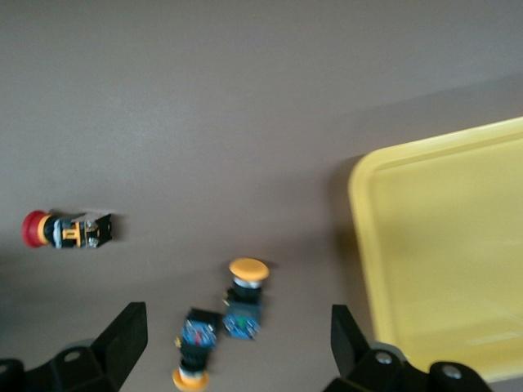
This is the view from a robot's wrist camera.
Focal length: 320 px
Operator: In the real world, how long is the yellow-orange cap at (249, 269)? Roughly is fine.
Robot: Approximately 0.04 m
Operator: How far is the yellow tray at (436, 200) from the yellow-orange cap at (249, 269)? Roughly is fine.
Robot: Approximately 0.21 m
